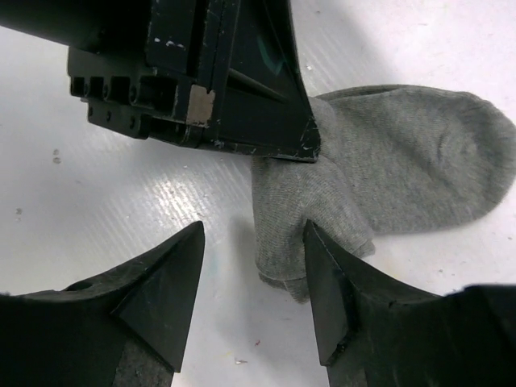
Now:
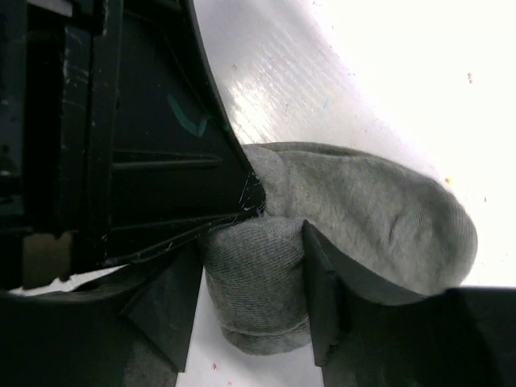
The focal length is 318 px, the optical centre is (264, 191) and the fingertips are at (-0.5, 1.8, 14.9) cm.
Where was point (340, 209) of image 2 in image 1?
[388, 142]
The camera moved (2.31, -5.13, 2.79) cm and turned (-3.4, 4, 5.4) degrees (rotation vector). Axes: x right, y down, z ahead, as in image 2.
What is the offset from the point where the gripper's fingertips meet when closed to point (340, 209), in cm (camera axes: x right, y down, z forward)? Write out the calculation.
Match in image 1: (388, 142)
Lens distortion: small
Without the rotation = (388, 142) rotated by (3.4, -4, -5.4) degrees = (358, 114)
Disparity in y = 114 − 209 = -95 px
Pixels from centre = 114 − 191 = -77 px
Depth = (focal length × move down − pixels from centre × move ahead) ÷ disparity = (318 × (-5.13) − (-77) × 2.79) ÷ (-95) = (-1631.34 − (-214.83)) ÷ (-95) = -1416.51 ÷ (-95) = 14.9 cm
Right of the camera = (x − centre x) × depth ÷ focal length = (340 − 264) × 14.9 ÷ 318 = 3.6 cm
Down from the camera = (y − centre y) × depth ÷ focal length = (209 − 191) × 14.9 ÷ 318 = 0.8 cm
From the fingertips = (right, down, depth) − fingertips = (3.6, 0.8, 14.9) − (-0.5, 1.8, 14.9) = (4.1, -1.0, 0.0) cm
Would closing now pinch that exact spot? maybe
